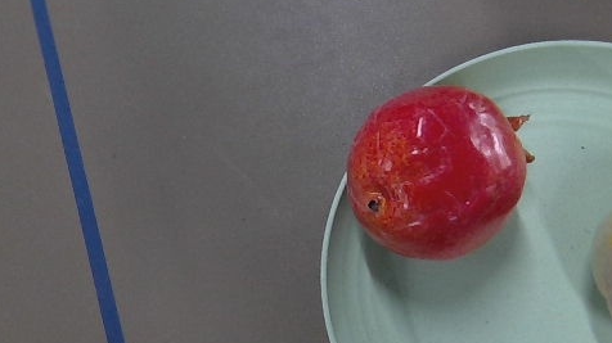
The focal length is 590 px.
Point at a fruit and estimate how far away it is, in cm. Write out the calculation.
Pixel: (436, 163)
Endpoints: (396, 250), (474, 91)
Size in pixels = √((474 − 396)² + (250 − 91)²) = 177 px
True size ≈ 7.6 cm
Distance from the camera = focal length × true size ÷ size in pixels = 590 × 7.6 ÷ 177 = 25.3 cm
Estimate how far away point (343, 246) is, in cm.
30.0
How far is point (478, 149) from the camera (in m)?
0.242
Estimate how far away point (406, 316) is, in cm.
30.1
